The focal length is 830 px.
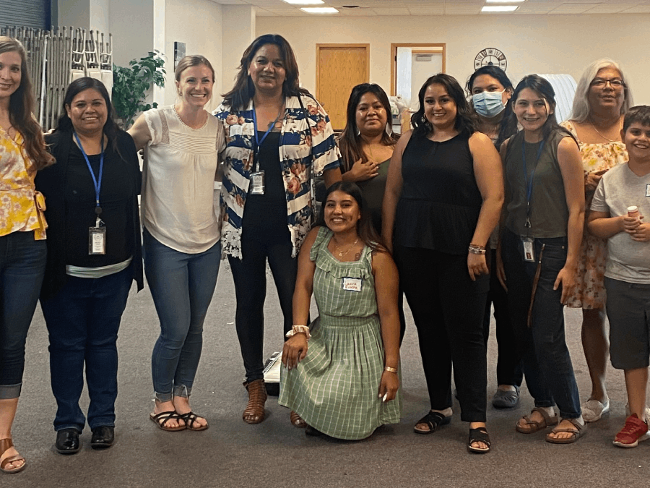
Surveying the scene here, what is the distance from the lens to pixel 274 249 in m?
3.27

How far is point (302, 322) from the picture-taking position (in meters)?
3.24

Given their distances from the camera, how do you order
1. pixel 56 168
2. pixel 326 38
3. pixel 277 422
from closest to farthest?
pixel 56 168, pixel 277 422, pixel 326 38

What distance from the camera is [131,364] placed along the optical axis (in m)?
4.19

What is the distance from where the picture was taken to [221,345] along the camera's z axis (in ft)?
15.1

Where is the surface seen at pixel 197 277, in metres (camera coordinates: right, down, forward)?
(-0.49, 0.13, 3.22)

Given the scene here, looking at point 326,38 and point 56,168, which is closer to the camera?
point 56,168

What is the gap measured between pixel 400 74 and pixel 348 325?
17239mm

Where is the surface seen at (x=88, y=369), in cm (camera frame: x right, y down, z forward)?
(-87, 46, 307)

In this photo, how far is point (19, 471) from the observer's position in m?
2.81

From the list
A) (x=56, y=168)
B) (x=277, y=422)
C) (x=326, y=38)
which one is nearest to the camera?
(x=56, y=168)

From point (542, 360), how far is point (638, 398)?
15.5 inches

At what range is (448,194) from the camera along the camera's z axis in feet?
10.0

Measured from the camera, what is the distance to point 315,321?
346 centimetres

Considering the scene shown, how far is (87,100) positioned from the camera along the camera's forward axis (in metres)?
2.84

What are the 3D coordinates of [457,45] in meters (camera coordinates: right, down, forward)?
(2.81, -4.19, 17.64)

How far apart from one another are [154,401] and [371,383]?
91 centimetres

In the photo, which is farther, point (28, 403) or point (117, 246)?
point (28, 403)

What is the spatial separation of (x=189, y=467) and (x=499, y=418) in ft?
4.34

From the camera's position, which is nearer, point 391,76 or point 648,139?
point 648,139

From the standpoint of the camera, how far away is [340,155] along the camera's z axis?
3403mm

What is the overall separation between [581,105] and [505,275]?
0.73m

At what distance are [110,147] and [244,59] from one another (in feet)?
2.23
